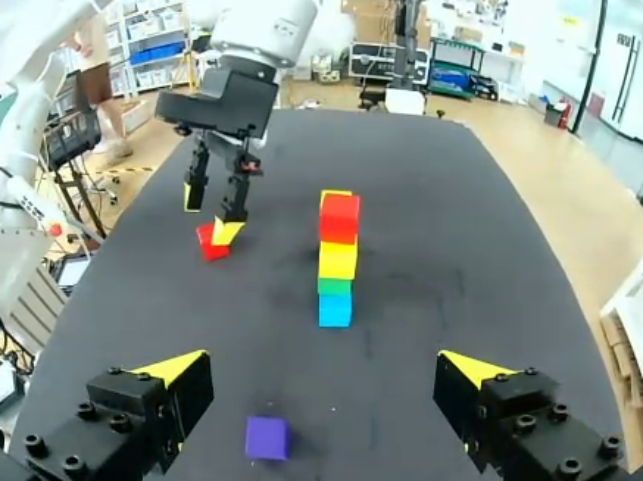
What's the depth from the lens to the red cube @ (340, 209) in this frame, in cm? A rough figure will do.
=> roughly 24 centimetres
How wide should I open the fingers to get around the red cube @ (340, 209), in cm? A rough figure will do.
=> roughly 3 centimetres
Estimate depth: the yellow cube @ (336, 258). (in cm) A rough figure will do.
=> roughly 26 centimetres
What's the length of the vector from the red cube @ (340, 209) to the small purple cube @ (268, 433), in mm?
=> roughly 182 millimetres
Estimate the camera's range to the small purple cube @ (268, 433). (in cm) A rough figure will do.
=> roughly 20 centimetres
